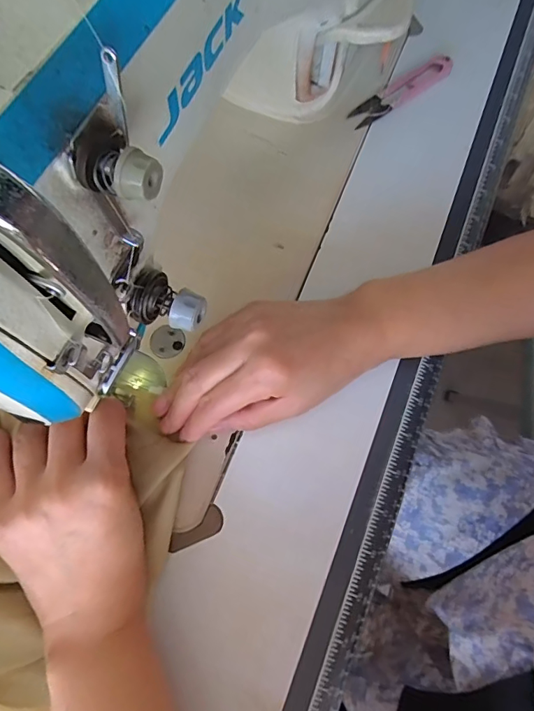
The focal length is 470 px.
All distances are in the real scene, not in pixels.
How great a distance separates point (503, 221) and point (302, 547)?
61.8 centimetres

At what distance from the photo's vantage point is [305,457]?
0.313m

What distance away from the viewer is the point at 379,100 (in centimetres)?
39.6

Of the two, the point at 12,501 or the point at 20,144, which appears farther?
the point at 12,501

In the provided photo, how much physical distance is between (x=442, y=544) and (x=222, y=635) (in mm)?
254

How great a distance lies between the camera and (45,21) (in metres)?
0.131

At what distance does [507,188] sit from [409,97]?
1.274 ft

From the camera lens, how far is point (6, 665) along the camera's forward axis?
23.3 cm

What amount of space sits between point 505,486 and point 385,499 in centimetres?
19.7

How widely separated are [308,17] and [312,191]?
0.118 meters

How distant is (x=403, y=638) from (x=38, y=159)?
0.539m

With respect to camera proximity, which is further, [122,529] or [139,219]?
[122,529]

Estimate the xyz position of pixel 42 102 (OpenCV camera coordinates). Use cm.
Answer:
(-6.2, -7.0, 13.1)

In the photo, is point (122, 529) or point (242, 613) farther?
point (242, 613)

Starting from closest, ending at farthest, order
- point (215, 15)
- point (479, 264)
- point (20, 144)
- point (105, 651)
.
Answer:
point (20, 144) < point (215, 15) < point (105, 651) < point (479, 264)

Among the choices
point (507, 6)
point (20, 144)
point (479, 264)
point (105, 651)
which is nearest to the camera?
point (20, 144)

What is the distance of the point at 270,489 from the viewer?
12.04 inches

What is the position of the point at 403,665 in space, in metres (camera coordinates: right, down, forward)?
(0.129, 0.292, 0.446)

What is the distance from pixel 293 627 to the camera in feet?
0.910

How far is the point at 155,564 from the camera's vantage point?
0.272 metres

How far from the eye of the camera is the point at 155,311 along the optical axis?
0.211 metres

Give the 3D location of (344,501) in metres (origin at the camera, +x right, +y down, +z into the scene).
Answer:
(0.050, 0.094, 0.305)

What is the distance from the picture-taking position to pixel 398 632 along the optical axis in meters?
0.502
